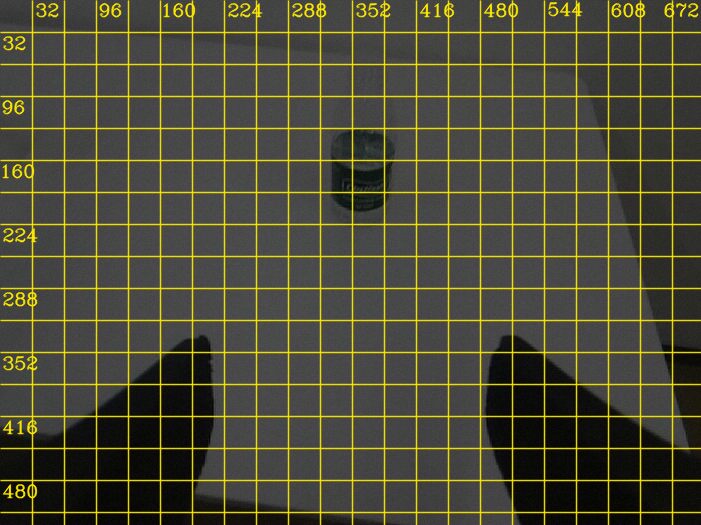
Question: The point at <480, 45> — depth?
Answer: Estimated at 739 mm.

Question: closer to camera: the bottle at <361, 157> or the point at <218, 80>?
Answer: The nearer one is the bottle at <361, 157>.

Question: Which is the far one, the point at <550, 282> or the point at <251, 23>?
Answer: That's the point at <251, 23>.

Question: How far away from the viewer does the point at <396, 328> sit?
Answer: Somewhere near 465 mm.

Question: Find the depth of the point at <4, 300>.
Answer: Close to 472 mm.

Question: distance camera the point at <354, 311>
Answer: Around 476 mm.

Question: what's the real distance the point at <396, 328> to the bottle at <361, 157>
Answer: Looks like 153 mm.

